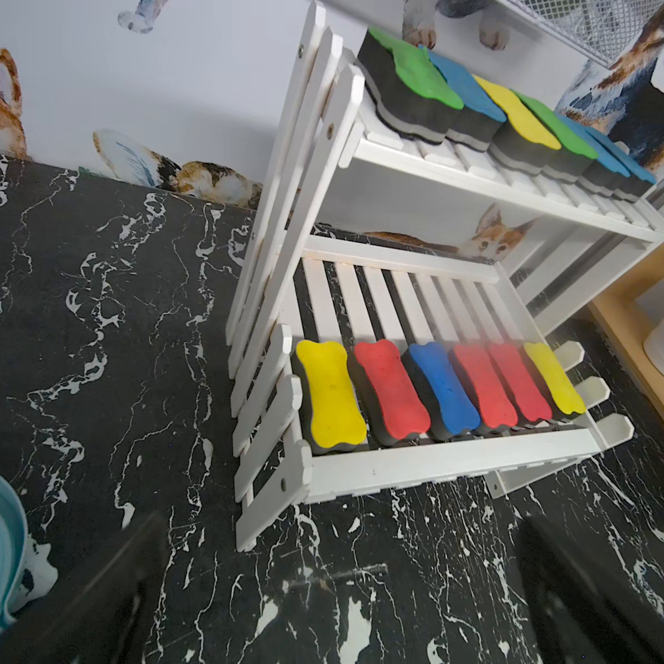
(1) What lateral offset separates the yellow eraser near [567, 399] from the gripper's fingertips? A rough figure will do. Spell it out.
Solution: Right by one hundred ninety-nine millimetres
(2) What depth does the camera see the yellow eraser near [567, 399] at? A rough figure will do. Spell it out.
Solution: Three hundred twenty-nine millimetres
